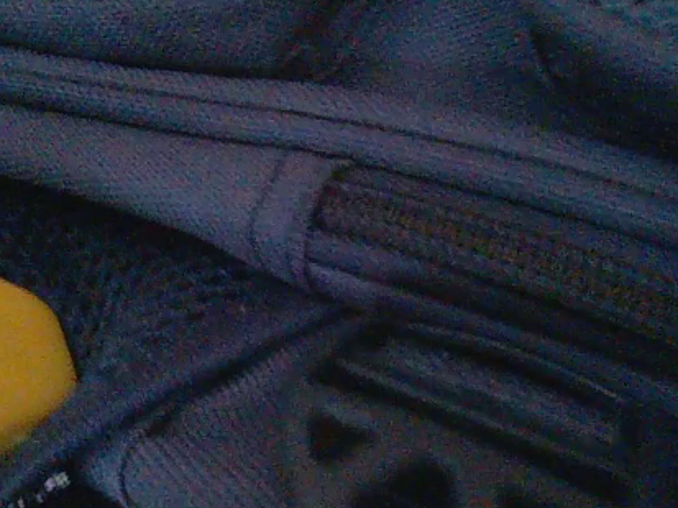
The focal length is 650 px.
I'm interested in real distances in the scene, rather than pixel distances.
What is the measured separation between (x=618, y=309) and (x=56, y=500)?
0.219 feet

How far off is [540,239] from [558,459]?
22 mm

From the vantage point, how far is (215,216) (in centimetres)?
7.7

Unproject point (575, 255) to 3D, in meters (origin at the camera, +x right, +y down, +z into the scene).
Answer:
(0.023, 0.000, 0.065)

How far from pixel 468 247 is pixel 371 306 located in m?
0.012

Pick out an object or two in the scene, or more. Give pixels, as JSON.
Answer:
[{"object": "buckle", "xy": [445, 494]}]

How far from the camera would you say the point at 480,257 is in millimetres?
67

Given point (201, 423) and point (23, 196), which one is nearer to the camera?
point (201, 423)

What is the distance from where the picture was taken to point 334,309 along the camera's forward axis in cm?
7.4

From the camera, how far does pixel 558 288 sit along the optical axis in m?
0.064

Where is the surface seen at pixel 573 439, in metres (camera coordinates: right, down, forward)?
(0.023, 0.018, 0.063)

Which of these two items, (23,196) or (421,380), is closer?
(421,380)

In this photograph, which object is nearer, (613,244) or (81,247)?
(613,244)

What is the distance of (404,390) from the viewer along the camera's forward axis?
67 mm

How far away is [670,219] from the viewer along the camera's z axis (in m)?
0.064

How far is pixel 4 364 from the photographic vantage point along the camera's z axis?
0.232ft

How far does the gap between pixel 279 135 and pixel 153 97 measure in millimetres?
19

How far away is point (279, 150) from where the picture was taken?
0.078 metres
